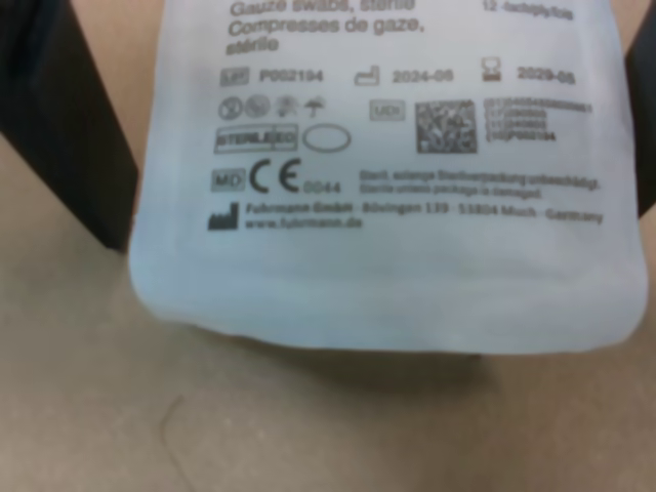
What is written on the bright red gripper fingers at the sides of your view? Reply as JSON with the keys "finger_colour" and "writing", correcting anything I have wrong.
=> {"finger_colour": "black, not red", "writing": null}
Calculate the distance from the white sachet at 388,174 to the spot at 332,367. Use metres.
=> 0.037
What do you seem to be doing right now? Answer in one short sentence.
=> I seem to be picking up or holding a flat packaged item between my gripper fingers.
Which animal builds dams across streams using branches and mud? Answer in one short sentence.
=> Beavers build dams across streams using branches and mud.
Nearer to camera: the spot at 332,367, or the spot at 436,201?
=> spot at 436,201
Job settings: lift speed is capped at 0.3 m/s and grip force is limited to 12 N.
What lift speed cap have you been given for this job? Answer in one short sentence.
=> The lift speed is capped at 0.3 m/s.
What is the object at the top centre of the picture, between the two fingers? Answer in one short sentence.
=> It is a white packet of sterile gauze swabs.
